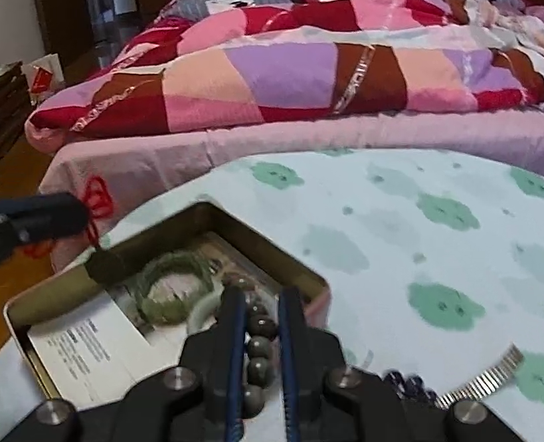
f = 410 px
Query: In terms of distance to the camera, which is greater: the spot at 157,40 or the spot at 305,161? Reply in plain English.
Result: In this photo, of the spot at 157,40 and the spot at 305,161, the more distant one is the spot at 157,40.
Query: How far away from the viewer does the spot at 111,92 sit? Reply in plain English.
Result: The z-distance from the camera to the spot at 111,92 is 89.7 cm.
Query: Distance from the spot at 305,161 to the spot at 466,73? Reply in plain English.
Result: The distance of the spot at 466,73 from the spot at 305,161 is about 72.9 cm.
Query: please estimate depth for the spot at 344,274
Reply in plain English.
Result: The spot at 344,274 lies at roughly 34.3 cm from the camera.
